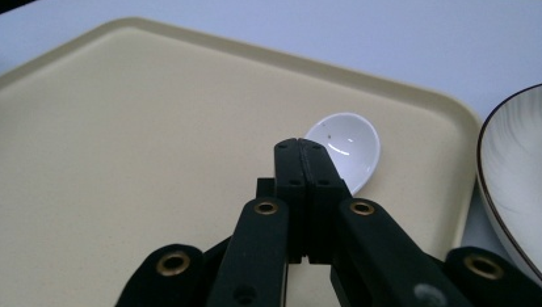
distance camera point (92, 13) roughly 15 inches
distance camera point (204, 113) roughly 9 inches
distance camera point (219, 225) roughly 6 inches
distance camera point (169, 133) roughly 8 inches
